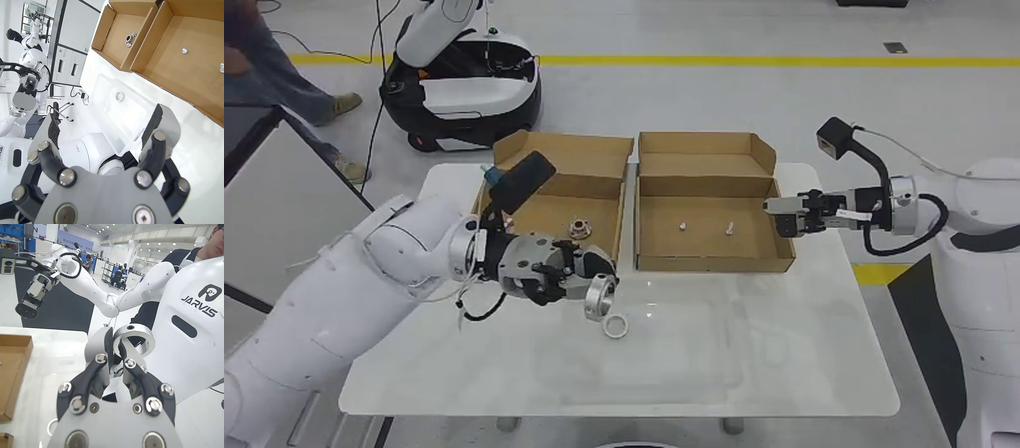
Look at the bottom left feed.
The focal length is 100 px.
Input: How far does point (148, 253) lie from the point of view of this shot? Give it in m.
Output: Approx. 5.711 m
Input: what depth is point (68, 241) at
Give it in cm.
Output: Approx. 523.1 cm
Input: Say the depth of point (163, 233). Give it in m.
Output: Approx. 4.686 m
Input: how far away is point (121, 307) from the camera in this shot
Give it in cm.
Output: Approx. 52.8 cm
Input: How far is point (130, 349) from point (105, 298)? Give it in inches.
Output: Approx. 18.4 in
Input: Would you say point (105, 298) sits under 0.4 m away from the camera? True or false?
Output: False
